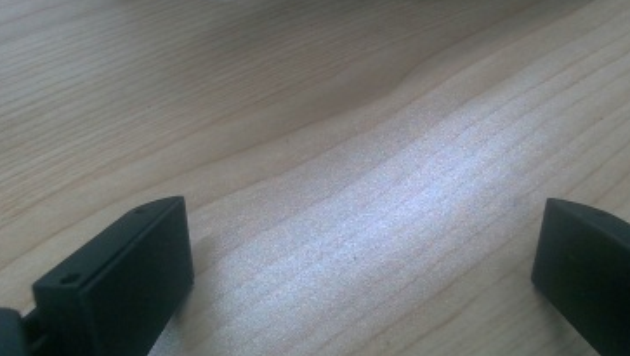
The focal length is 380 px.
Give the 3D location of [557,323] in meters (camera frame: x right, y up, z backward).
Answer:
(0.062, -0.037, -0.092)

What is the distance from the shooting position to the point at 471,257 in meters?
0.128

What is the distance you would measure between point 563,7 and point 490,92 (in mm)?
77

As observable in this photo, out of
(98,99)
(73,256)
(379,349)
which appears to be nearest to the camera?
(73,256)

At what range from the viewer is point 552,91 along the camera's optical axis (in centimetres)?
16.5

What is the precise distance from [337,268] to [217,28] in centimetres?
13.7

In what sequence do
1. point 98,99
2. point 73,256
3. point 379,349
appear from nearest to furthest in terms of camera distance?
1. point 73,256
2. point 379,349
3. point 98,99

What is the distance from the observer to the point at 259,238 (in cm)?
13.6

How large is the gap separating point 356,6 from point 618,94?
0.130 m

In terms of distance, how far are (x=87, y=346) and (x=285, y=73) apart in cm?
13.8

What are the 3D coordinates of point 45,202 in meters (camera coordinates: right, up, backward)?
(-0.103, -0.009, -0.148)

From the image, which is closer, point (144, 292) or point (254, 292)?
point (144, 292)

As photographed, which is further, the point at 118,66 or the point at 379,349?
the point at 118,66

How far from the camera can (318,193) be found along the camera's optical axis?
144 millimetres

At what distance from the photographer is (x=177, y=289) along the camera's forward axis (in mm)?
93

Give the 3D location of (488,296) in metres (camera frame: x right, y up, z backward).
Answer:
(0.058, -0.039, -0.121)

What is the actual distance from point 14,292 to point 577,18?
0.852ft

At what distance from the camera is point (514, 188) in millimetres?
141

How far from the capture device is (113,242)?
7.5cm

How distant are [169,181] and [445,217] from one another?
106mm

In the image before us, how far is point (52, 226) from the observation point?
14.2 cm

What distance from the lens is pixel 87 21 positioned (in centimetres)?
20.1

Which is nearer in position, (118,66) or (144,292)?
(144,292)
